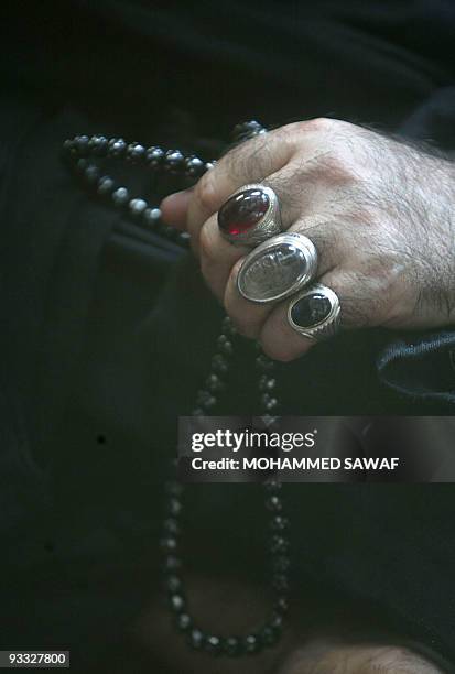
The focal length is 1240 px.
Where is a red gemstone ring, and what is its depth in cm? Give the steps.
Pixel: (250, 216)
Endpoints: (223, 236), (277, 196)
Span in the image = √((277 - 223)² + (236 - 196)²) = 67 px
True span ≈ 2.3 cm
Depth = focal length × true span / span in the image = 1240 × 2.3 / 67 = 42.6 cm
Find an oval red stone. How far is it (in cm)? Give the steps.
Pixel: (242, 212)
Endpoints: (220, 229), (264, 193)
Span in the image = √((264 - 220)² + (229 - 193)²) = 57 px
True span ≈ 1.9 cm
Depth = focal length × true span / span in the image = 1240 × 1.9 / 57 = 41.3 cm
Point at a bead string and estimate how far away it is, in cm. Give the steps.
Pixel: (204, 399)
Endpoints: (138, 143), (252, 650)
Span in the image = √((252 - 138)² + (650 - 143)²) = 520 px
True span ≈ 20.5 cm
Depth = focal length × true span / span in the image = 1240 × 20.5 / 520 = 48.9 cm
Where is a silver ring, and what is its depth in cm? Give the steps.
Pixel: (278, 268)
Endpoints: (239, 292), (313, 245)
Span in the image = √((313 - 239)² + (292 - 245)²) = 88 px
True span ≈ 2.9 cm
Depth = focal length × true span / span in the image = 1240 × 2.9 / 88 = 40.9 cm
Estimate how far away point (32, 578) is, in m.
0.481
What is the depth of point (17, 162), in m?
0.491
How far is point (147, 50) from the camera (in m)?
0.498
